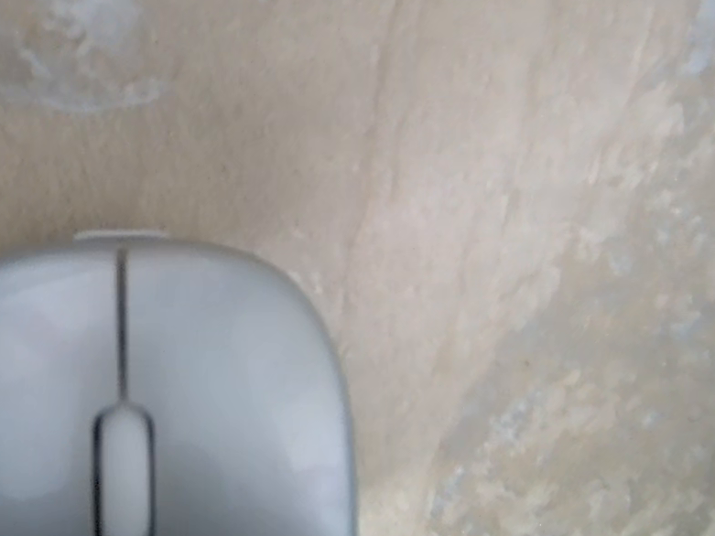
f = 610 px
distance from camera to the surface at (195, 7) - 74mm
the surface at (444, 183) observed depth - 103mm
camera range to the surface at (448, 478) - 122mm
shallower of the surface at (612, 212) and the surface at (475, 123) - the surface at (475, 123)
